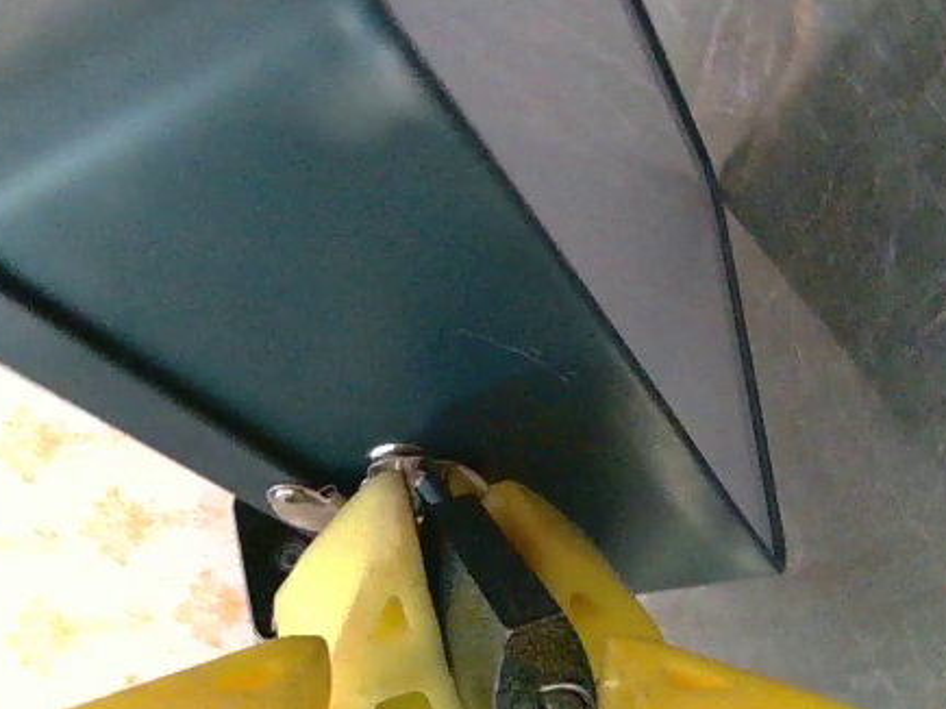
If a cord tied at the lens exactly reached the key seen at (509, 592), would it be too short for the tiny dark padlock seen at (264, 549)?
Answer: Yes
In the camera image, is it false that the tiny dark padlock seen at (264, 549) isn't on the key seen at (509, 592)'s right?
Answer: No
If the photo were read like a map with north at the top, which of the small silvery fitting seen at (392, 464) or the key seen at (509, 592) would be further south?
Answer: The key
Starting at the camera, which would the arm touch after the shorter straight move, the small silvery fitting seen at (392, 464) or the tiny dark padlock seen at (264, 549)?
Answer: The small silvery fitting
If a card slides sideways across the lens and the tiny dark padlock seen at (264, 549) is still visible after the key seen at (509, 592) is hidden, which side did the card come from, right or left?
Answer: Right
